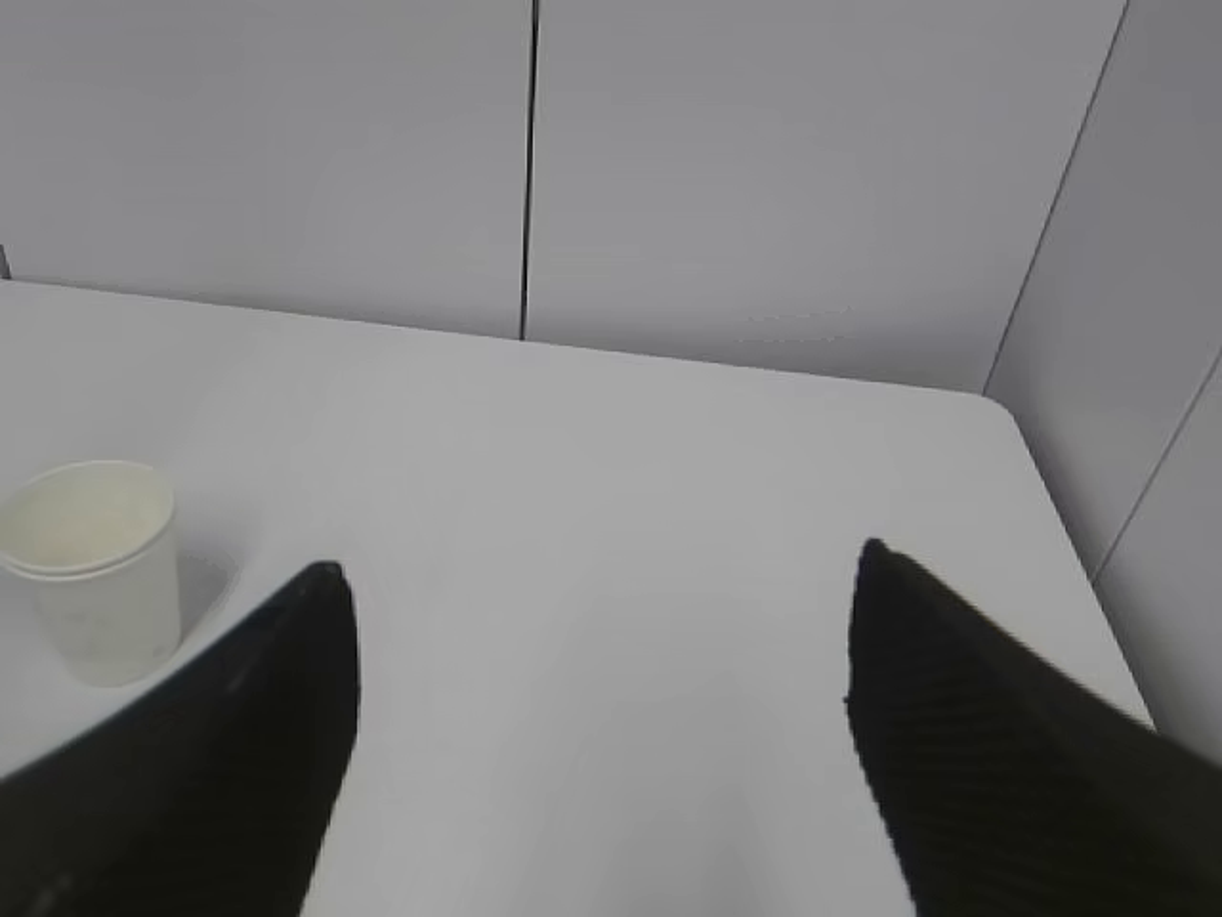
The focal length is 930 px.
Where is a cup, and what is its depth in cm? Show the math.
Position in the image: (102, 570)
Edges: (77, 463), (111, 686)
Size in pixels = √((111 - 77)² + (686 - 463)²) = 226 px
Physical size ≈ 10.6 cm
Depth = focal length · physical size / size in pixels = 930 · 10.6 / 226 = 43.6 cm
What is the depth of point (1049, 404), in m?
0.680
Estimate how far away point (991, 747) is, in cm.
8.4
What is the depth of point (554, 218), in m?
0.703
